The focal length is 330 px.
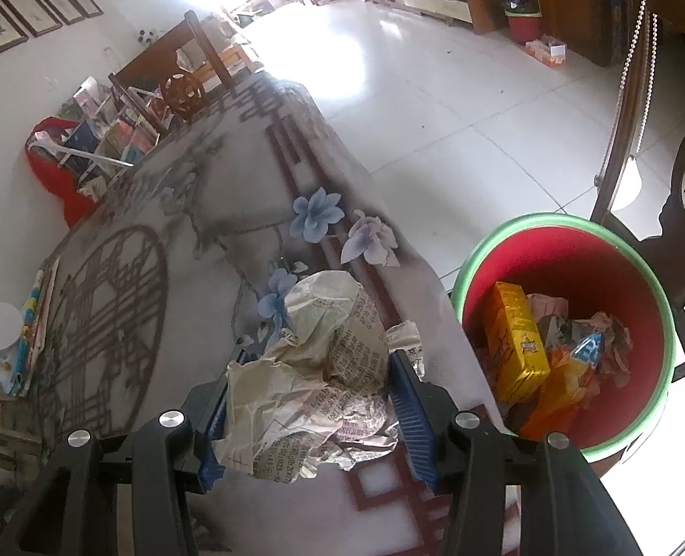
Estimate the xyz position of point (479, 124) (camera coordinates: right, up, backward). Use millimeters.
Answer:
(649, 711, -1304)

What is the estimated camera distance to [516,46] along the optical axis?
1.49 meters

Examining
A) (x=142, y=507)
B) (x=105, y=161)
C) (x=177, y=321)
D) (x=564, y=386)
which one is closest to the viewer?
(x=142, y=507)

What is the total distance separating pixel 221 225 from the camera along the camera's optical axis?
1.172ft

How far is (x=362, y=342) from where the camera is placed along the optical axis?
10.7cm

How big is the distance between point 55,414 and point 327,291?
554 mm

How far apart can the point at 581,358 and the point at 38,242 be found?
1.34 metres

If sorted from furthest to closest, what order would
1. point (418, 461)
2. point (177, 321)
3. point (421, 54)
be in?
point (421, 54) → point (177, 321) → point (418, 461)

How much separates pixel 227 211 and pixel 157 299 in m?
0.14

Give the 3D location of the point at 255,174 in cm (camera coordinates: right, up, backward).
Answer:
(-10.6, 12.8, -37.9)

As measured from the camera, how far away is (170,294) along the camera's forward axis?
33.6 cm

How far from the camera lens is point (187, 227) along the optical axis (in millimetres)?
386

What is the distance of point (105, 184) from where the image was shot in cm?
96.2

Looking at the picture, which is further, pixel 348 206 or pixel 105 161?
pixel 105 161

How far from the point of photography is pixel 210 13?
239.1 cm

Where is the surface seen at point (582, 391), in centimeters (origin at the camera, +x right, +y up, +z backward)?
(23.3, -10.7, -23.6)

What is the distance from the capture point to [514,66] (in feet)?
4.62

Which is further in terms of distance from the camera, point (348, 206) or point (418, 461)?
point (348, 206)

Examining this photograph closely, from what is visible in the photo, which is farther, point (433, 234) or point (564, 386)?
point (433, 234)

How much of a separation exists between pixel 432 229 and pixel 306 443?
1.12 metres

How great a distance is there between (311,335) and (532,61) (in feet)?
7.15

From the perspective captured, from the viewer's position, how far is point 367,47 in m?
2.09

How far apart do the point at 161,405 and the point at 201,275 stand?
0.14 meters
